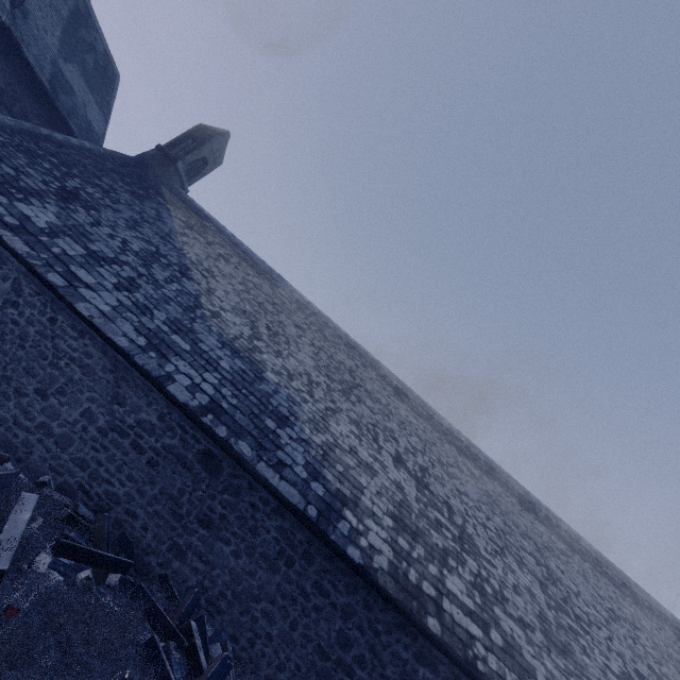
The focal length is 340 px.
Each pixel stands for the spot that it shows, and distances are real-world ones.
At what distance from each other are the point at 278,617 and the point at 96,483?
4.24 m

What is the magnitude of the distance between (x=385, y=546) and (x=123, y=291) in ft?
28.1

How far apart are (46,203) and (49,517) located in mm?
8103

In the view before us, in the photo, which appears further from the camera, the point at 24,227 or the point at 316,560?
the point at 24,227

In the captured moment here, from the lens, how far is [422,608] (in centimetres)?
678

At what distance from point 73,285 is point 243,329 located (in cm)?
419

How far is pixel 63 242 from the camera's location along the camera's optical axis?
27.4ft

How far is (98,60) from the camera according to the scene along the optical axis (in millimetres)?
15750

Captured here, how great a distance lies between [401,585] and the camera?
271 inches

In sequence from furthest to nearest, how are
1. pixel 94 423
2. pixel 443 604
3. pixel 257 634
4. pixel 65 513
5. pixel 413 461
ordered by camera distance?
pixel 413 461, pixel 443 604, pixel 94 423, pixel 257 634, pixel 65 513

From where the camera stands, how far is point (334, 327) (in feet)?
49.5

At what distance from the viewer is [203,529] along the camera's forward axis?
6.52 metres

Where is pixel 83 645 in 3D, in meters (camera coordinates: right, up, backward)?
(-3.12, -3.71, -4.13)

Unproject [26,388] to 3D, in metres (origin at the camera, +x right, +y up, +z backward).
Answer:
(-6.19, -0.95, -6.70)

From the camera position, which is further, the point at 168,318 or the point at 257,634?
the point at 168,318

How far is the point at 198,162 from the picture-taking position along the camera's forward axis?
17016mm

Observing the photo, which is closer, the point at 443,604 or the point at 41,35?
the point at 443,604

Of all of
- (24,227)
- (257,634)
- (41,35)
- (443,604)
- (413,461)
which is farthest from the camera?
(41,35)

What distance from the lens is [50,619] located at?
3926 mm

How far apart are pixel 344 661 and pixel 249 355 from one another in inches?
273

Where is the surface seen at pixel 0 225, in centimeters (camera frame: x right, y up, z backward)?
(-750, 252, -751)

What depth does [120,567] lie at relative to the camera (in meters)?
5.70

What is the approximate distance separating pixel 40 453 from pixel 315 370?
6874 mm
